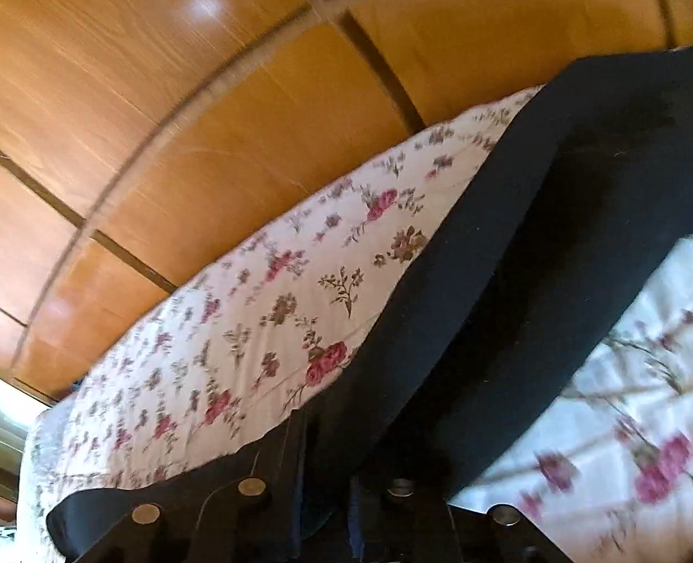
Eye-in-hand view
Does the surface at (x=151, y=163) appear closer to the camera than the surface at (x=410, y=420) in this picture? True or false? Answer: False
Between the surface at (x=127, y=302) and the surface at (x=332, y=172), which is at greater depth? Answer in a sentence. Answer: From the camera's viewpoint, the farther of the surface at (x=127, y=302) and the surface at (x=332, y=172) is the surface at (x=127, y=302).
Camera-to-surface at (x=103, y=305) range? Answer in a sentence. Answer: The estimated depth of the surface at (x=103, y=305) from the camera is 455 mm.
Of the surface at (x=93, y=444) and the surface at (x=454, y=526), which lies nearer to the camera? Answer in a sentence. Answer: For the surface at (x=93, y=444) versus the surface at (x=454, y=526), closer to the camera is the surface at (x=454, y=526).
